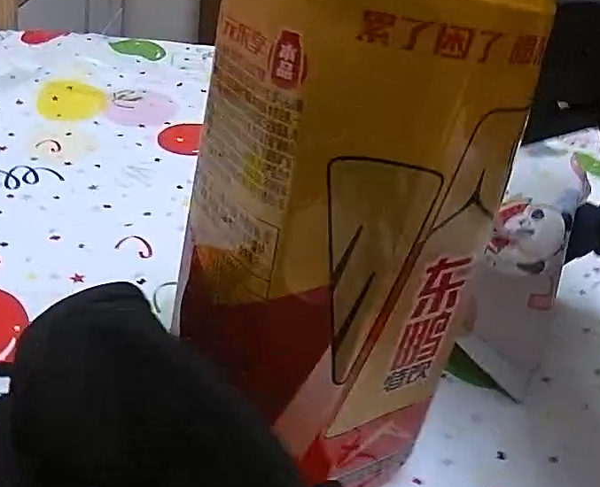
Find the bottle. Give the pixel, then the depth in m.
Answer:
[356,172], 0.116 m

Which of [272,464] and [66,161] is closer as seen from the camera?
[272,464]

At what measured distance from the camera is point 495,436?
0.211 metres

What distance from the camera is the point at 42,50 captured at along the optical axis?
1.422 ft

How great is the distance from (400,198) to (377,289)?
0.019 meters

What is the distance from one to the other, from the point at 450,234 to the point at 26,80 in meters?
0.340

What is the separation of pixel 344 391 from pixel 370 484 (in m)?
0.053

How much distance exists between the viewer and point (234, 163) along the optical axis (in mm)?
127

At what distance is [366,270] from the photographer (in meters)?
0.125

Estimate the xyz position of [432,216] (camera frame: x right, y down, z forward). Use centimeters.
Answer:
(2.5, -0.5, 12.2)

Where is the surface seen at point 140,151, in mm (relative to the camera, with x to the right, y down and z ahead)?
(-80, -48, 331)

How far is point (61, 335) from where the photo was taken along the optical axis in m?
0.119

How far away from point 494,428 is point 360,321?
110 mm

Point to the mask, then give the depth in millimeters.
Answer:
[144, 446], 124 millimeters

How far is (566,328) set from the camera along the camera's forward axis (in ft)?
0.902

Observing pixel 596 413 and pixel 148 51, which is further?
pixel 148 51

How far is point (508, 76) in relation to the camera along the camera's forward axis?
112mm

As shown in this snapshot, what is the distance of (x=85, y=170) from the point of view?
306mm

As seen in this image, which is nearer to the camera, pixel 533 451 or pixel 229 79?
pixel 229 79
